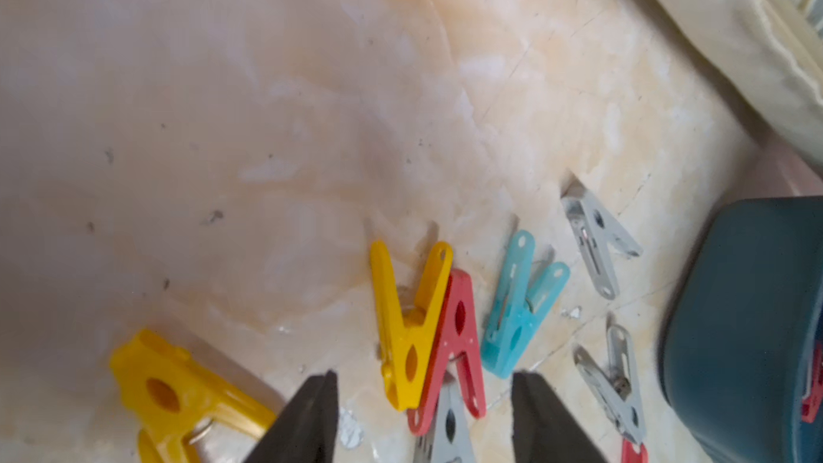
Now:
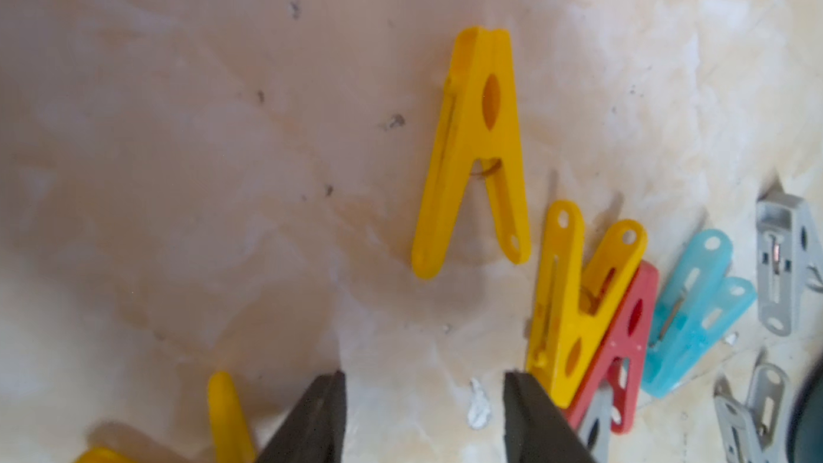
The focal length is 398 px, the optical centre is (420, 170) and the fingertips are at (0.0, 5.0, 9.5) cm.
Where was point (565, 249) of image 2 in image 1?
[380, 280]
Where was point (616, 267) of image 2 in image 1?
[435, 281]
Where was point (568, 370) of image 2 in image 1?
[409, 375]
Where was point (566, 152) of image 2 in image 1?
[375, 202]
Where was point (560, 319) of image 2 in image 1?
[390, 336]
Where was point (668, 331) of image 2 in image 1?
[502, 320]
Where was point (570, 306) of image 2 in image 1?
[396, 323]
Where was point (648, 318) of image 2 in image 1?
[472, 315]
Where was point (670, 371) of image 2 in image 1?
[509, 353]
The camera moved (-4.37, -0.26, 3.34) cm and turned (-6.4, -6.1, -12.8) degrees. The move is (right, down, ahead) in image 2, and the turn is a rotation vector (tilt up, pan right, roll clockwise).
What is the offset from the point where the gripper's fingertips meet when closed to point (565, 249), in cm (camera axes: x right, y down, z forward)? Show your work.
In image 1: (380, 280)
Lens distortion: small
Without the rotation = (380, 280) rotated by (6.4, 6.1, 12.8) degrees = (405, 227)
Shift in x = 405 - 565 = -160 px
Pixels from centre = 405 - 420 = -15 px
Depth = (focal length * move right - pixels from centre * move ahead) / shift = (398 * (-4.37) - (-15) * 3.34) / (-160) = (-1739.26 - (-50.1)) / (-160) = -1689.16 / (-160) = 10.6 cm
Right of the camera = (x - centre x) * depth / focal length = (565 - 420) * 10.6 / 398 = 3.9 cm
Down from the camera = (y - centre y) * depth / focal length = (249 - 170) * 10.6 / 398 = 2.1 cm
From the fingertips = (right, down, depth) - fingertips = (3.9, 2.1, 10.6) - (0.0, 5.0, 9.5) = (3.9, -2.9, 1.1) cm
Would closing now pinch that exact spot? no
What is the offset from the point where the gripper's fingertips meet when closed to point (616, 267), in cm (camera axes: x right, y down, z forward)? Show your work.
In image 1: (435, 281)
Lens distortion: small
Without the rotation = (435, 281) rotated by (6.4, 6.1, 12.8) degrees = (457, 240)
Shift in x = 457 - 616 = -159 px
Pixels from centre = 457 - 420 = 37 px
Depth = (focal length * move right - pixels from centre * move ahead) / shift = (398 * (-4.37) - 37 * 3.34) / (-159) = (-1739.26 - 123.58) / (-159) = -1862.84 / (-159) = 11.7 cm
Right of the camera ≈ 5.8 cm
Down from the camera ≈ 2.7 cm
From the fingertips = (right, down, depth) - fingertips = (5.8, 2.7, 11.7) - (0.0, 5.0, 9.5) = (5.8, -2.3, 2.2) cm
Would closing now pinch that exact spot? no
